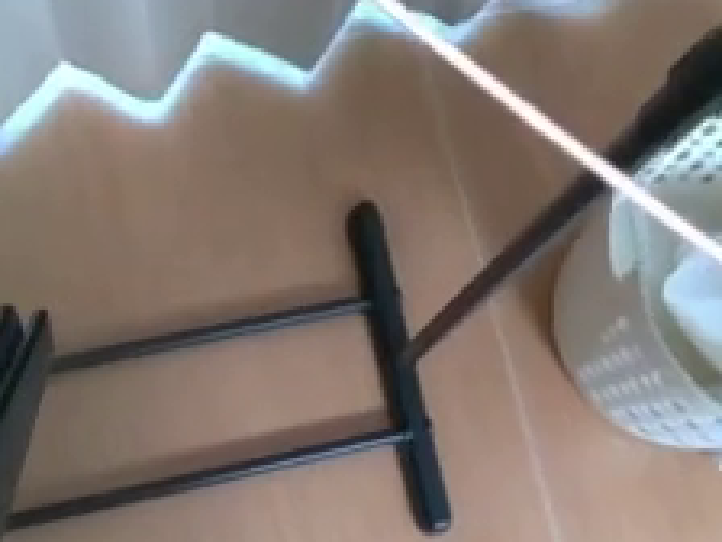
Operator: What depth does the camera see the surface at 507,204 at?
Robot: 1.34 m from the camera.
Operator: How far is the surface at 330,285 from where the picture was taken?
Robot: Roughly 1.27 m.
Operator: From this vantage point, how far off is the surface at 462,208?
Robot: 1.33 m.
Operator: What's the spatial distance between the surface at 330,285 and the surface at 391,482?
Robot: I get 0.24 m.
Operator: Where along the depth axis is the surface at 401,185, counting from the camera?
Robot: The camera is 1.33 m from the surface at 401,185.
Operator: For this image, determine the depth of the surface at 340,388.
Robot: It's 1.24 m away.
Operator: Find the depth of the surface at 391,482.
Robot: Around 1.22 m.
